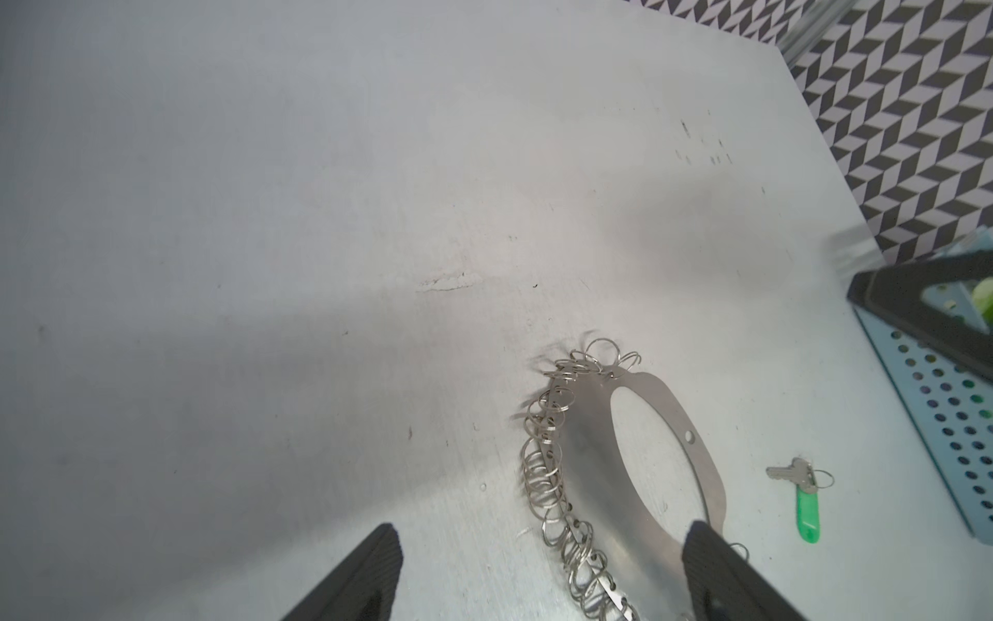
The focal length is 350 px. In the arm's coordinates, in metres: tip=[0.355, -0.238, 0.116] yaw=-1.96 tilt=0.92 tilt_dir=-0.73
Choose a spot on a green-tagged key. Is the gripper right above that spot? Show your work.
Green-tagged key: at (798, 473)
Spot straight below the gripper: (451, 508)
Offset right in the image: about 0.282 m
Offset up in the image: about 0.018 m
Image right, in the arm's axes = (cos(yaw), sin(yaw)) = (cos(-1.96), sin(-1.96)) = (-0.379, -0.925)
Image up, in the arm's axes = (-sin(yaw), cos(yaw)) = (0.925, -0.379)
Move = offset right * image right + offset up * image up = 0.282 * (-0.379, -0.925) + 0.018 * (0.925, -0.379) = (-0.090, -0.268) m
Goal = tip + move = (0.355, -0.238) + (-0.090, -0.268) = (0.265, -0.506) m
Distance to move = sqrt((-0.090)^2 + (-0.268)^2) = 0.283 m
Lined up (within 0.02 m)? 0.283 >= 0.02, so no
